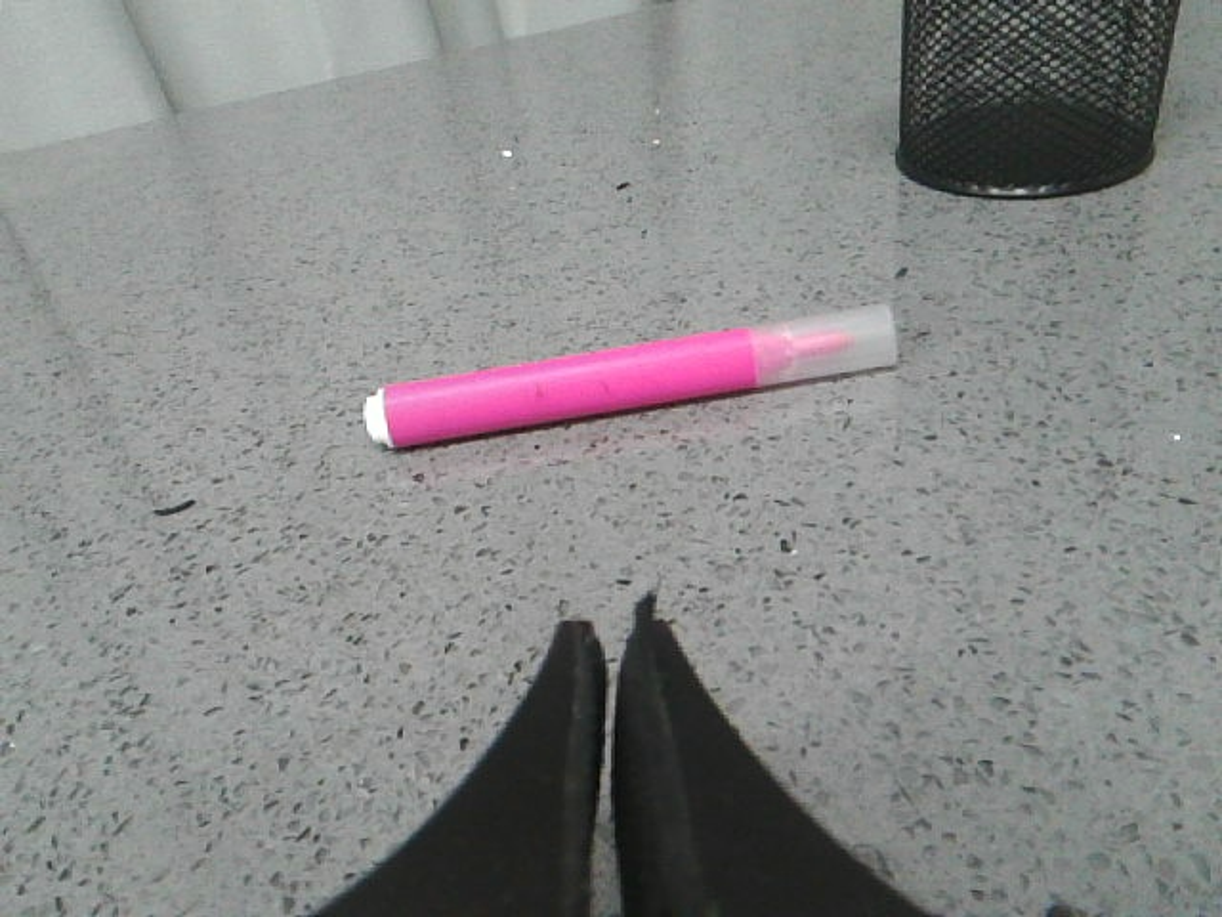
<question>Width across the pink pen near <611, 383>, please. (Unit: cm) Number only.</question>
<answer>1.5</answer>
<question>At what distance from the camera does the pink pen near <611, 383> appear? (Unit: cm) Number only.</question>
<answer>22.9</answer>
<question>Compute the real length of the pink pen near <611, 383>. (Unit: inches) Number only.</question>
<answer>5.2</answer>
